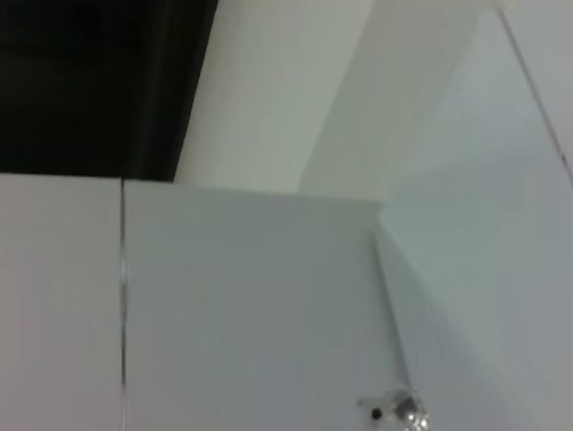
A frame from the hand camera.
1. Compute the norm of the vector from the spot at column 535, row 226 to the spot at column 347, row 290.
a. 0.080 m
b. 0.040 m
c. 0.159 m
d. 0.316 m
d
2. Compute the norm of the vector from the spot at column 145, row 338 to the spot at column 66, row 88.
a. 3.519 m
b. 2.351 m
b
3. Compute the norm of the vector from the spot at column 556, row 222 to the spot at column 341, row 53.
a. 0.729 m
b. 1.350 m
a
4. Which lies at a shorter distance from the camera: the spot at column 535, row 226 or the spot at column 66, row 88?
a. the spot at column 66, row 88
b. the spot at column 535, row 226
b
5. quick check: the spot at column 9, row 81 or the spot at column 556, row 222 closer to cam?
a. the spot at column 556, row 222
b. the spot at column 9, row 81
a
6. Tell me if the spot at column 145, row 338 is beyond 0.5 m from the camera.
a. No
b. Yes
b
7. Depth of the spot at column 341, row 53 from the viewer?
a. 0.400 m
b. 0.742 m
c. 1.378 m
c
8. What's the depth of the spot at column 347, row 290 in this frame?
a. 1.011 m
b. 2.497 m
c. 1.589 m
d. 3.925 m
a
